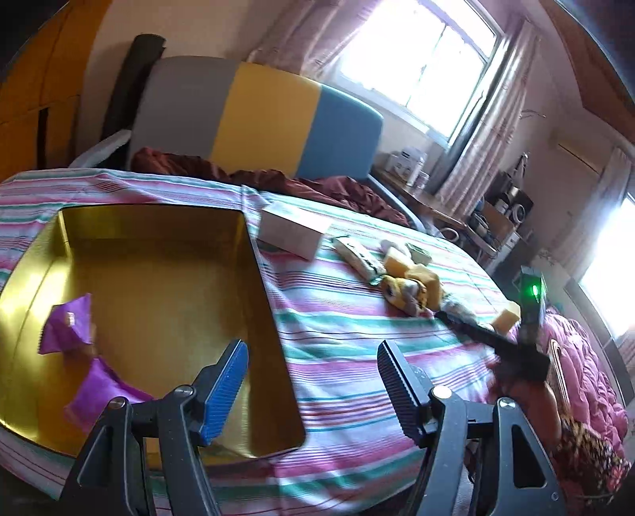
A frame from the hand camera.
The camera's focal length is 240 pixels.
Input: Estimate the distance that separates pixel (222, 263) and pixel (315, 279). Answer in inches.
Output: 4.9 in.
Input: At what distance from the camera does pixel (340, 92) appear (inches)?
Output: 34.9 in.
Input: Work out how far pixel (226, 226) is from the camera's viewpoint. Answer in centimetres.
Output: 30.1 cm.
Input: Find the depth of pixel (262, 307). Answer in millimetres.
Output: 209 mm.
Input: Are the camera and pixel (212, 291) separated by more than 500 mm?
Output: No.
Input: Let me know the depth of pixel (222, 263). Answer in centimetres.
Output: 29.1 cm.
